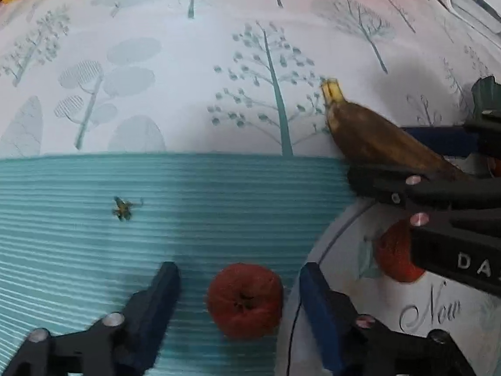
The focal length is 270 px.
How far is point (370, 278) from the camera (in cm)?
12.9
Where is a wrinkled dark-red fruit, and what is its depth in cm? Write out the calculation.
Pixel: (243, 298)
Edges: (205, 299), (282, 303)
Apparent size = √((282 − 205)² + (303 − 299)²) = 77 px
Physical size ≈ 3.0 cm
Depth = focal length × physical size / apparent size = 270 × 3.0 / 77 = 10.5 cm
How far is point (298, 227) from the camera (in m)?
0.136
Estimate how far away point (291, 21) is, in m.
0.193
